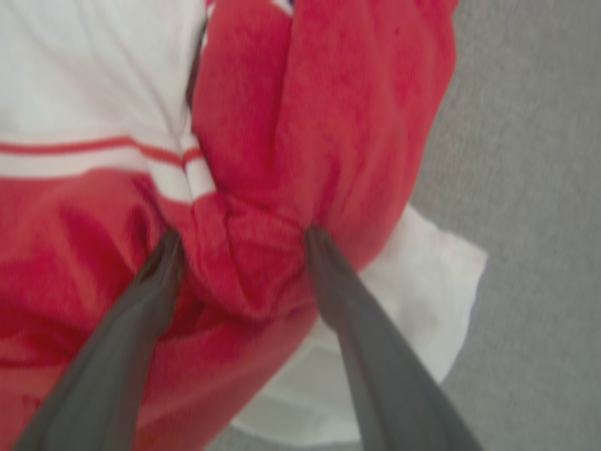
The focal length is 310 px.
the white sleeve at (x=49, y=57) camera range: 94 mm
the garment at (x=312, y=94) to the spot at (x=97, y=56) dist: 76 mm
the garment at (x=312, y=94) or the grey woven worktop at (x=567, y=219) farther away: the grey woven worktop
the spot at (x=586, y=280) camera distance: 149 mm
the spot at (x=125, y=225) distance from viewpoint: 95 mm
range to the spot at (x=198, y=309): 105 mm
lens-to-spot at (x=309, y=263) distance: 96 mm
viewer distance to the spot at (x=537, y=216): 143 mm
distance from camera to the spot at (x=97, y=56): 96 mm
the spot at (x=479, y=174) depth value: 138 mm
